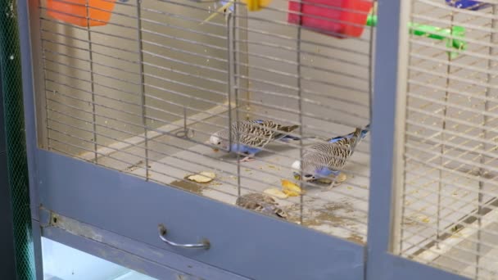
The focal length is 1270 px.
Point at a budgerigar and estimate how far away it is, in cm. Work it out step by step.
Location: (251, 137)
Opposite edges: (210, 142), (298, 126)
Apparent span = √((298 − 210)² + (142 − 126)²) = 89 px
True span ≈ 16.5 cm
Distance = focal length × true span / apparent span = 1270 × 16.5 / 89 = 235.4 cm
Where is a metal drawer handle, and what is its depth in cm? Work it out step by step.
Location: (182, 246)
Opposite edges: (159, 234), (208, 248)
Apparent span = √((208 − 159)² + (248 − 234)²) = 51 px
True span ≈ 8.5 cm
Distance = focal length × true span / apparent span = 1270 × 8.5 / 51 = 211.7 cm
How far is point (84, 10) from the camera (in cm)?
220.2
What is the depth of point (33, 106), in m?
2.255
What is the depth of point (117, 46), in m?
2.386
